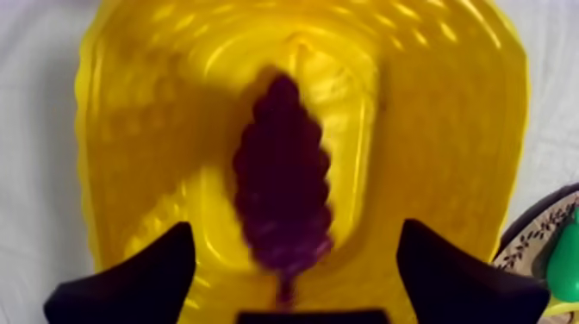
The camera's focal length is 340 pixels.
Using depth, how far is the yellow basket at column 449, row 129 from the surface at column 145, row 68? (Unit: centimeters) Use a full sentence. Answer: A straight line from the yellow basket at column 449, row 129 to the surface at column 145, row 68 would be 16.4cm long.
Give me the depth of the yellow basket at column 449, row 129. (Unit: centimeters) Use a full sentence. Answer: The yellow basket at column 449, row 129 has a depth from the camera of 16.7cm.
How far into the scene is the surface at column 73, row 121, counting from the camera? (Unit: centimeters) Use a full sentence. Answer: The surface at column 73, row 121 appears at a camera distance of 22.6cm.
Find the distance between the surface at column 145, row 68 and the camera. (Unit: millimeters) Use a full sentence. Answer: The z-distance from the camera to the surface at column 145, row 68 is 153mm.
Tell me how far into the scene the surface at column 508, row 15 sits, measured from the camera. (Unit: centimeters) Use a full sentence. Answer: Seen from the camera, the surface at column 508, row 15 lies at a depth of 20.9cm.
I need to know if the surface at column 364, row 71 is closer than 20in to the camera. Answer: yes
